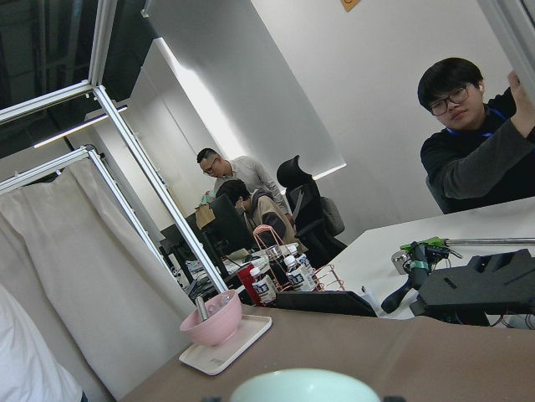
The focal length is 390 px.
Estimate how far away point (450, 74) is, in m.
1.201
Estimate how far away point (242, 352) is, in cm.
99.0
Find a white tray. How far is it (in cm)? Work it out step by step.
Location: (209, 359)
Edges: (191, 366), (271, 320)
Size in the image = sqrt((271 - 191)**2 + (366 - 320)**2) = 92 px
Real size ~ 26.5 cm
Distance from the camera = focal length * real size / size in the image = 390 * 26.5 / 92 = 112.3 cm
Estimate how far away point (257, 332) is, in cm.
104.9
